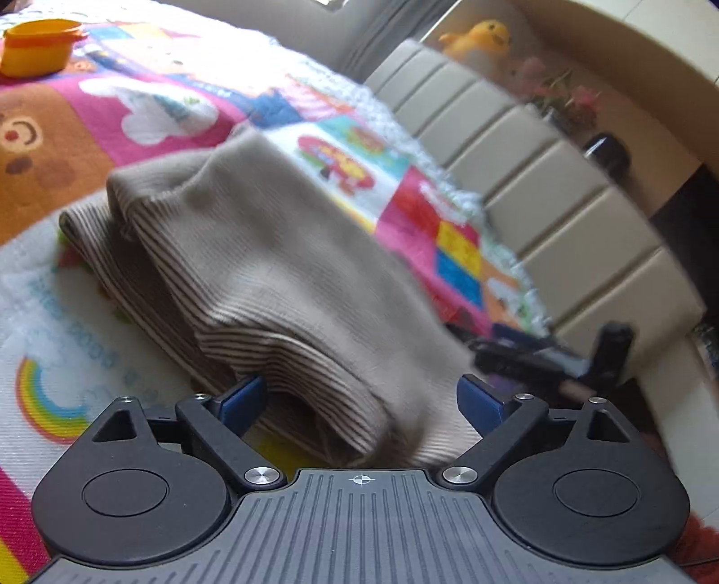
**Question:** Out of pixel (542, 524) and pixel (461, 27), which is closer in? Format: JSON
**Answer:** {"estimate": "pixel (542, 524)"}

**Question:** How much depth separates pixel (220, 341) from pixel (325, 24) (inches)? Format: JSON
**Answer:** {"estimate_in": 57.2}

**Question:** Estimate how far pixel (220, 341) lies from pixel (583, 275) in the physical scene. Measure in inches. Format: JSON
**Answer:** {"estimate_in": 29.0}

